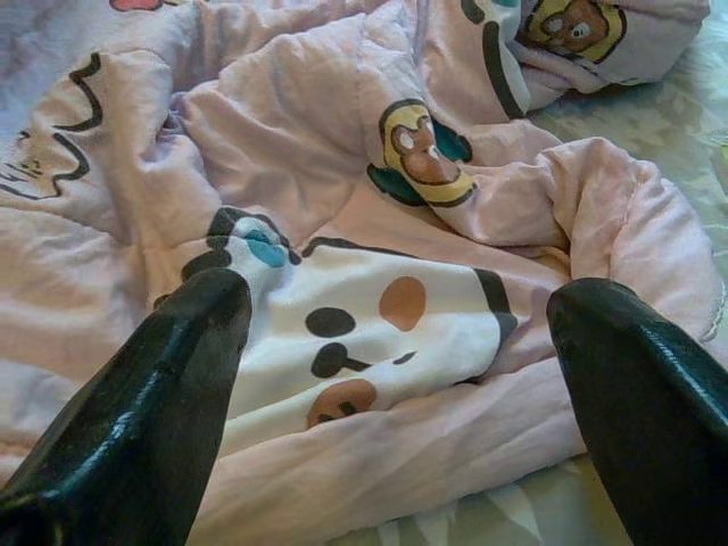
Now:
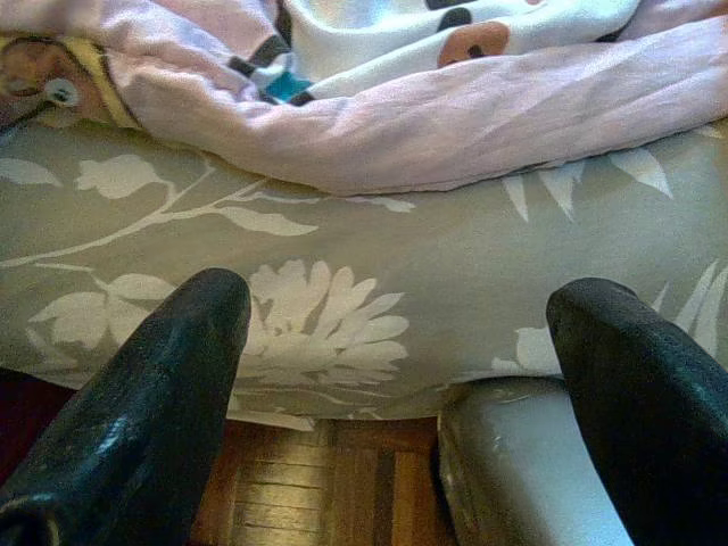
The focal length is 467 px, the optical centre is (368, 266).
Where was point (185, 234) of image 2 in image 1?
out of view
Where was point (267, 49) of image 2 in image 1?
hidden
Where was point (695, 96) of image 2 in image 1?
[552, 439]
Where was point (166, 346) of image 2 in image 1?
on the gripper
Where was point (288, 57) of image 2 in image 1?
hidden
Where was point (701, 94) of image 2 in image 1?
[557, 438]
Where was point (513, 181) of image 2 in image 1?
[388, 528]
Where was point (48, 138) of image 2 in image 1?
out of view
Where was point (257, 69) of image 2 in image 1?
hidden
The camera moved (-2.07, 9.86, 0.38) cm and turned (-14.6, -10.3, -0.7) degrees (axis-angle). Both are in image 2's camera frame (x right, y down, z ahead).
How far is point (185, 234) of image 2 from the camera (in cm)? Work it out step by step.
In image 1: out of view, so can't triangulate
Depth by eye ≈ 22.0 cm
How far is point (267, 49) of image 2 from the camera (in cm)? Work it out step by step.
In image 1: hidden, so can't triangulate
Depth by eye ≈ 21.0 cm
